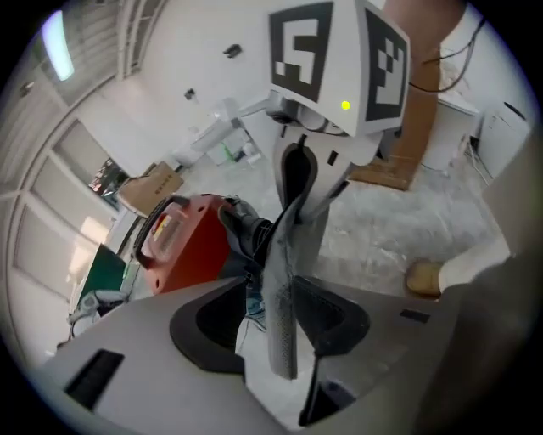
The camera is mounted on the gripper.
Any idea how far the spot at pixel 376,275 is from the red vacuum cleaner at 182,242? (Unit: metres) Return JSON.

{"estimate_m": 0.574}

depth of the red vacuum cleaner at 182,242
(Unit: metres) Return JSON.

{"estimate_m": 0.148}

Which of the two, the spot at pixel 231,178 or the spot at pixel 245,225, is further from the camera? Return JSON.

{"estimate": "spot at pixel 231,178"}

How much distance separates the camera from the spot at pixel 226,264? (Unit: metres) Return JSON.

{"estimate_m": 0.176}

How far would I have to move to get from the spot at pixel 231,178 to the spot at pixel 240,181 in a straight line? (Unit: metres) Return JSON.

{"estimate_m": 0.157}

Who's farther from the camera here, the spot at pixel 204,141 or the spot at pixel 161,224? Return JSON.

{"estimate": "spot at pixel 204,141"}

